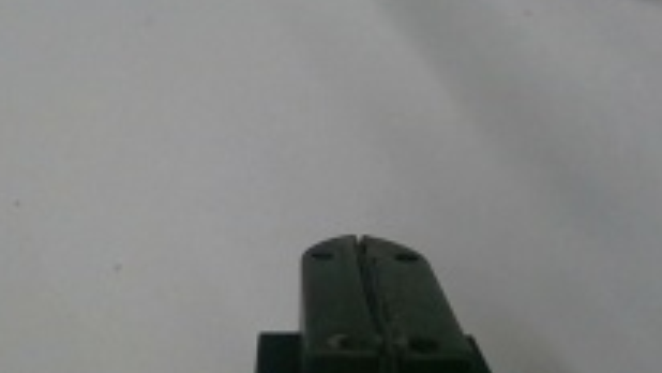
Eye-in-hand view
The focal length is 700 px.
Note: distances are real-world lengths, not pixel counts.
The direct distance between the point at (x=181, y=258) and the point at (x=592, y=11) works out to one hundred twenty-six millimetres.
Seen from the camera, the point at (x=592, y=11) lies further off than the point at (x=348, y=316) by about one hundred twelve millimetres.
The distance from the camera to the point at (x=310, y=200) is one hundred seventy-three millimetres.
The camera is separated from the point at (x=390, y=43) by one hundred ninety-two millimetres.
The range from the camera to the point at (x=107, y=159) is one hundred eighty-two millimetres.
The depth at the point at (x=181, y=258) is one hundred sixty-eight millimetres.
